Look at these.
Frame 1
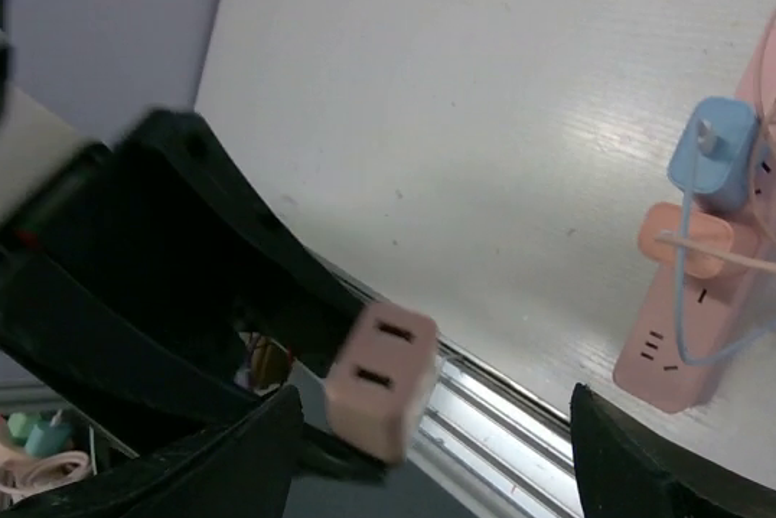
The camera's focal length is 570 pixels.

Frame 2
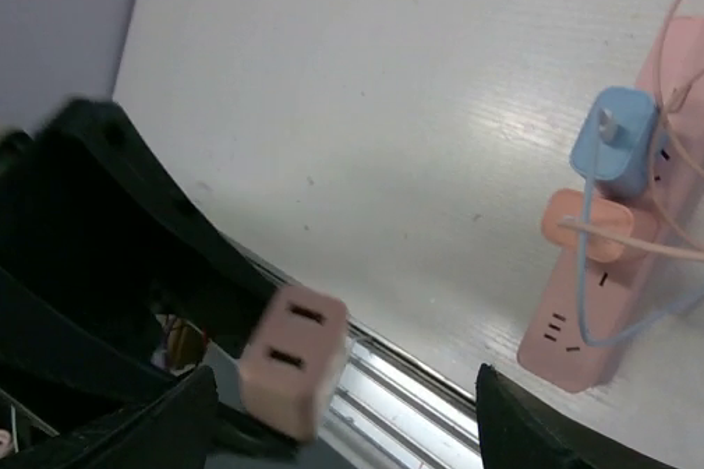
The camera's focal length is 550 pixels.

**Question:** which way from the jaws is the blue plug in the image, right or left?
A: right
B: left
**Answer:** A: right

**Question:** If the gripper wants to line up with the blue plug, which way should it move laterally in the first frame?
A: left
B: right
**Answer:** B: right

